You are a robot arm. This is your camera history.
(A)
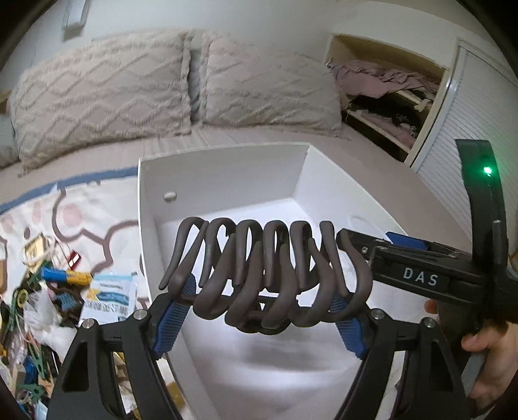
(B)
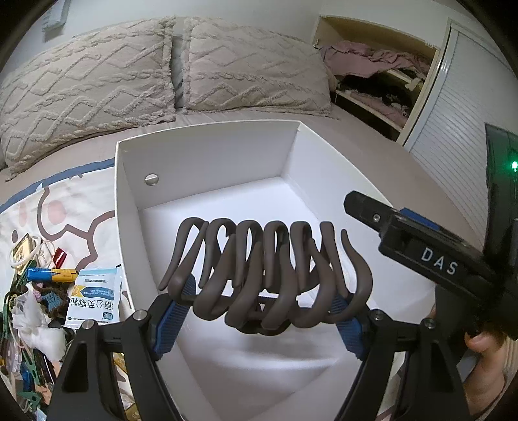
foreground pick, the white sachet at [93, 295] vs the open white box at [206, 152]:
The white sachet
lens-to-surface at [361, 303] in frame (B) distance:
7 centimetres
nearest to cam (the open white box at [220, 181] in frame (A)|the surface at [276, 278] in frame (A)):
The surface at [276, 278] in frame (A)
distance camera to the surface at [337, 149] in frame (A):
68 centimetres
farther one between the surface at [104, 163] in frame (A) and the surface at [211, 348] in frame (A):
The surface at [104, 163] in frame (A)
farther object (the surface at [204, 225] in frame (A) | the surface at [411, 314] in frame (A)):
The surface at [411, 314] in frame (A)
